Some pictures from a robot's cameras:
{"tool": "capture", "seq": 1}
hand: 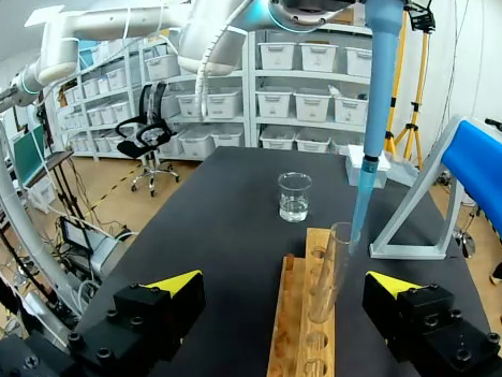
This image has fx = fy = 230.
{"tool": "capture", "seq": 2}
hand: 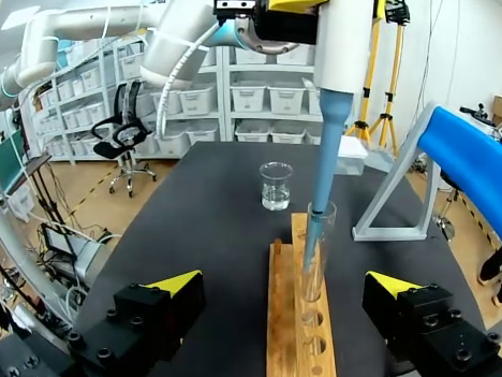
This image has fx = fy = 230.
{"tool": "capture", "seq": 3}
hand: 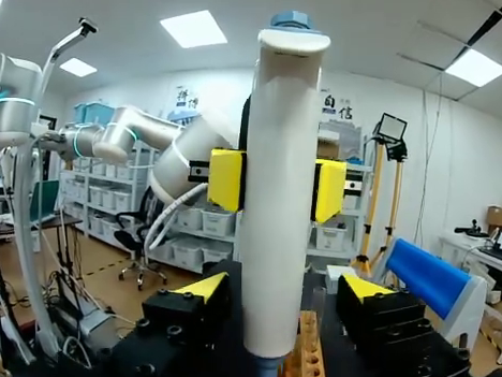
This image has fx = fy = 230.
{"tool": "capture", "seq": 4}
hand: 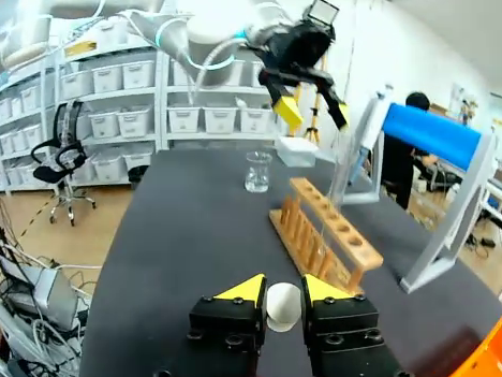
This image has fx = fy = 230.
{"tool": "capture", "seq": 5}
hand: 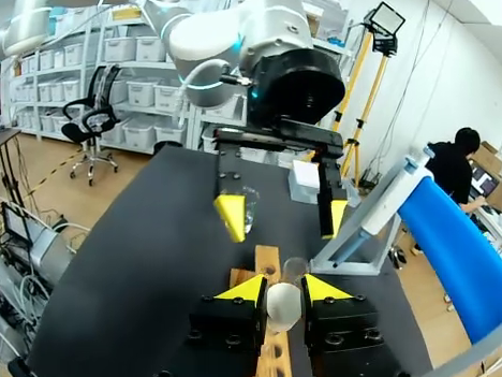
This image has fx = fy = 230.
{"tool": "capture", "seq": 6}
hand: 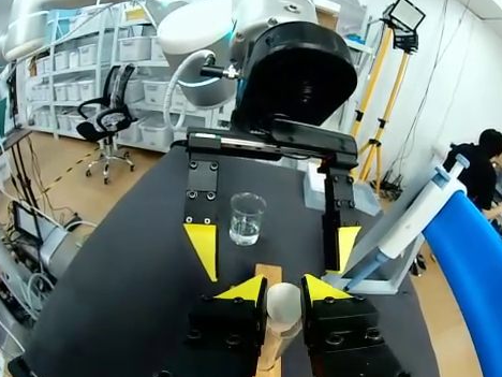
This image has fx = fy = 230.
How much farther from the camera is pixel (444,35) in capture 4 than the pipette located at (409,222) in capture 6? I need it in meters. 1.84 m.
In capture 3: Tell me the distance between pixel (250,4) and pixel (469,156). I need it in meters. 3.22 m.
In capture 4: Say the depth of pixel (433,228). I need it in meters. 1.73 m.
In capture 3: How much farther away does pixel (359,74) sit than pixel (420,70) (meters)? 0.59 m.
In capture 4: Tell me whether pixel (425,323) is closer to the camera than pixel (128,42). Yes.
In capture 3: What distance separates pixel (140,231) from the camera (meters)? 1.79 m.
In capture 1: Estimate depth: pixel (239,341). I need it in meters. 0.26 m.
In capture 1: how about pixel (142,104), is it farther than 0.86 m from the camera Yes.
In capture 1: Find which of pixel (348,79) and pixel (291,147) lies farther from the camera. Pixel (291,147).
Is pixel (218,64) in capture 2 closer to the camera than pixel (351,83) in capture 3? Yes.
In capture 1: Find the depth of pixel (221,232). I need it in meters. 0.44 m.
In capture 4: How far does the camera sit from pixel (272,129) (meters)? 2.22 m.
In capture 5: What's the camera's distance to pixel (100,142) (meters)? 2.06 m.
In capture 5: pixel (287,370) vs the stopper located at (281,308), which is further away Pixel (287,370).
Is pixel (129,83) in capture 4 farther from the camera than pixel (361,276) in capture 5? Yes.
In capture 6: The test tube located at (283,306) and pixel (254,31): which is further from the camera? Pixel (254,31).
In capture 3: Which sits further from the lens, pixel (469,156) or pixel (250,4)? Pixel (469,156).
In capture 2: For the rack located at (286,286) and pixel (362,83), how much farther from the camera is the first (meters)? 0.21 m.
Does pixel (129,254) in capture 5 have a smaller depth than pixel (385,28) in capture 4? Yes.
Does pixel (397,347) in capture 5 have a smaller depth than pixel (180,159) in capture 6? Yes.
